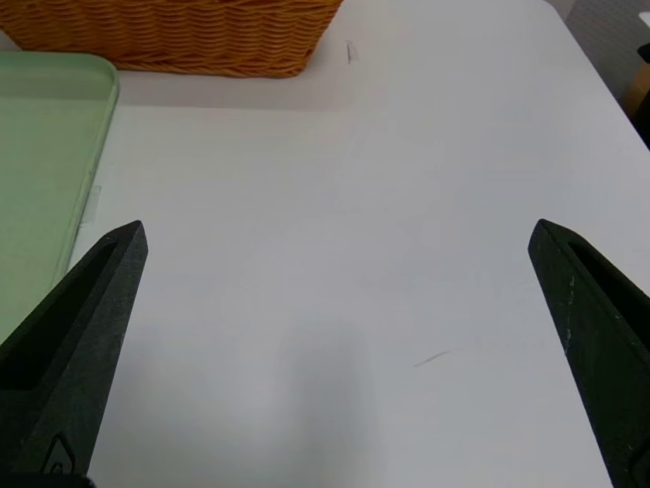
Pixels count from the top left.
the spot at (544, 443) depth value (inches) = 9.6
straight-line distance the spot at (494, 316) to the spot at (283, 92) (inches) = 9.2
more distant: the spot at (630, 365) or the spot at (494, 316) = spot at (494, 316)
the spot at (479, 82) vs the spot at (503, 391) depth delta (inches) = 7.1
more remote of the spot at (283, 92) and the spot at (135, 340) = spot at (283, 92)
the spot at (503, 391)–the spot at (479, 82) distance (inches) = 11.0
